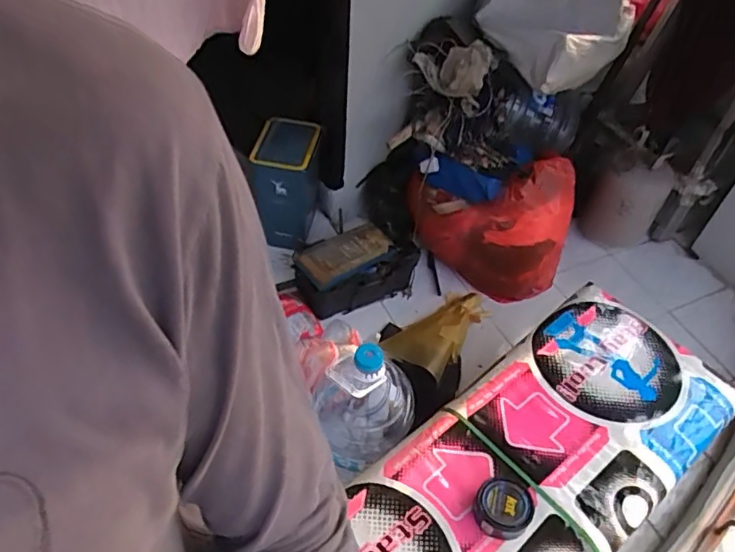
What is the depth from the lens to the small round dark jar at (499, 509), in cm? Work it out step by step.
Edge pixels: (504, 478), (504, 540)
Physical size parallel to the image plane ≈ 12.0 cm
Apparent size = 540 - 478 = 62 px
Focal length ≈ 570 px
Distance = focal length × physical size / apparent size = 570 × 12.0 / 62 = 110.3 cm
